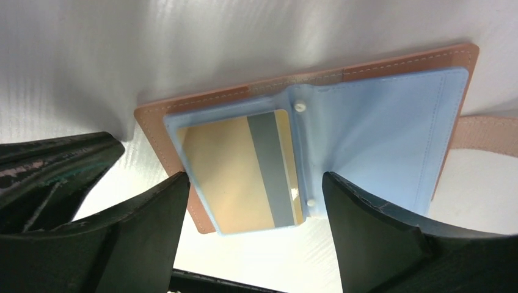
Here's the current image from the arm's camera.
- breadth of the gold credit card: 2.3 inches
